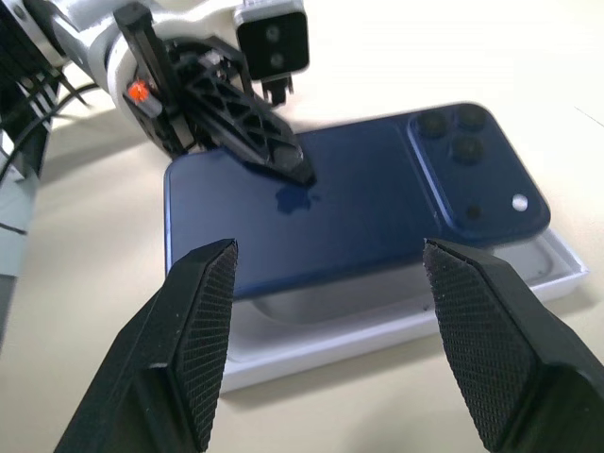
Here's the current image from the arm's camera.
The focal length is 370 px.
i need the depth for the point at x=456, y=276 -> 83 millimeters.
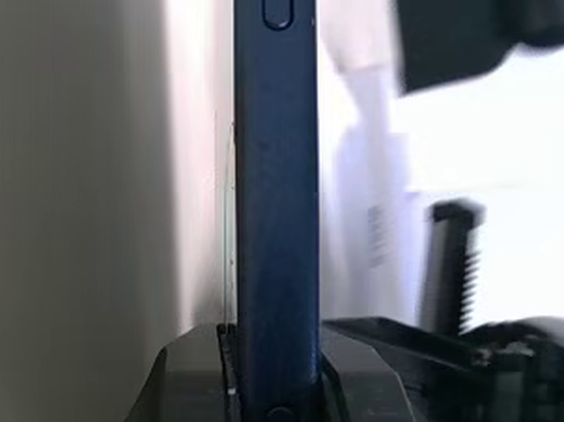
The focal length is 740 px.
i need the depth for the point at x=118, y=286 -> 125 millimeters.
